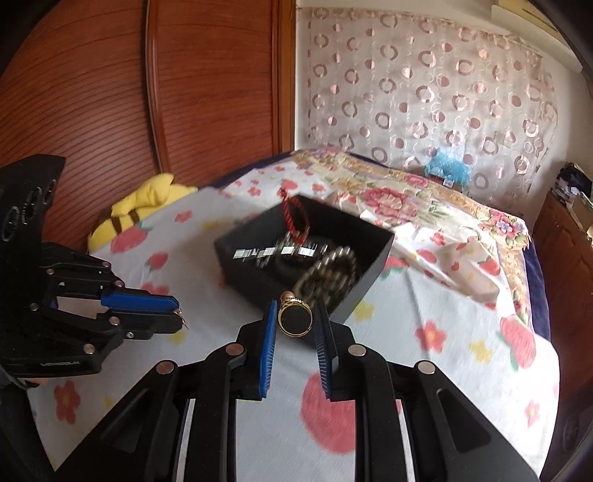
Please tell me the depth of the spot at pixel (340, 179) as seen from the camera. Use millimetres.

1108 millimetres

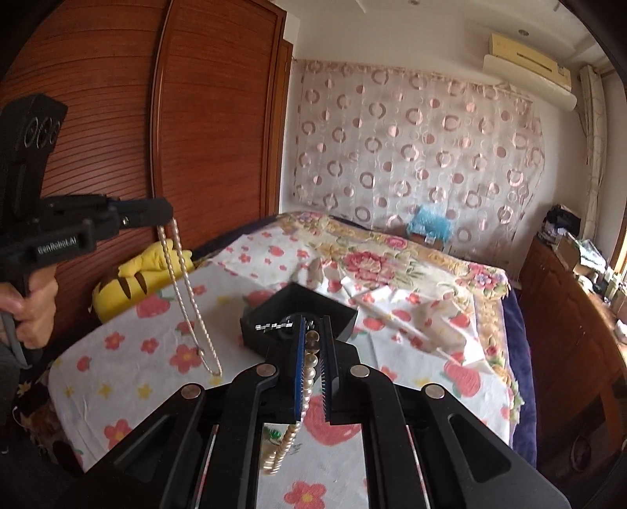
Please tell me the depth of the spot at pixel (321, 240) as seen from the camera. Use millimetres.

1344 millimetres

